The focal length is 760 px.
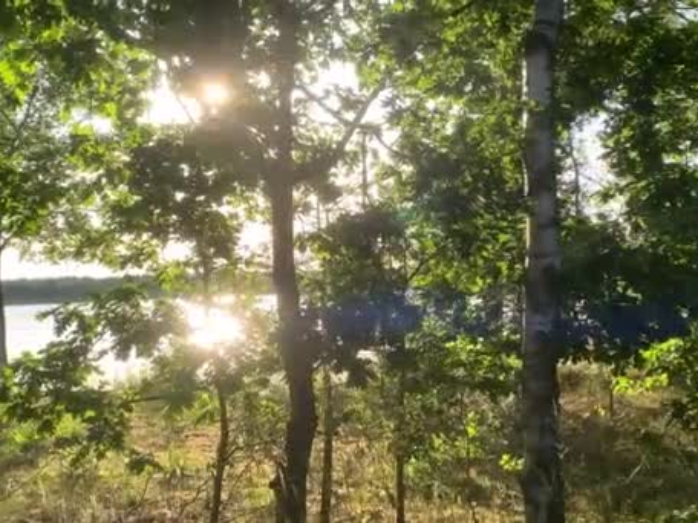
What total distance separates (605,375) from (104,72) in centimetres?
1390

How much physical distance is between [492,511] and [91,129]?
682cm

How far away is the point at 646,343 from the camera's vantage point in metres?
5.55

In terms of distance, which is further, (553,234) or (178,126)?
(178,126)

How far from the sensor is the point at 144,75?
6017mm

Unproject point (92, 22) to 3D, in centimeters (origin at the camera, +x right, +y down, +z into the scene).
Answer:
(-166, -155, 485)

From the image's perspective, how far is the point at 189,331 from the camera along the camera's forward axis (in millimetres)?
6016

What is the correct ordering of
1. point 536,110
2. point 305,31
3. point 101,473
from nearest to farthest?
1. point 536,110
2. point 305,31
3. point 101,473

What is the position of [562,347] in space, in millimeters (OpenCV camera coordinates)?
(1436, 582, 5168)

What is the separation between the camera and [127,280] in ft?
21.2

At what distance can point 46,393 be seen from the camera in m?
5.52

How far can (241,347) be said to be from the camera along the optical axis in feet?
20.3

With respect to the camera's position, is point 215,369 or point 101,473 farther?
point 101,473

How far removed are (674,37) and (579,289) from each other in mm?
1974

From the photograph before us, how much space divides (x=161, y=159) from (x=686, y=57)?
3818mm

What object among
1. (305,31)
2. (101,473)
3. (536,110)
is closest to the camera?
(536,110)

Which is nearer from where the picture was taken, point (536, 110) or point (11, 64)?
point (536, 110)

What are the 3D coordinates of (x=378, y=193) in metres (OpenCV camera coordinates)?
(0.27, -0.62, 6.90)

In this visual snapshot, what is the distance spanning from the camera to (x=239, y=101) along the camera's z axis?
5099mm

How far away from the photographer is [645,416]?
14.5m

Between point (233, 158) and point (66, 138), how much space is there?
2.67m

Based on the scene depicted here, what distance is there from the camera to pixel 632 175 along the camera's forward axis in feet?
19.9

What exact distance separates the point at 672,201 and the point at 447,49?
7.36 feet
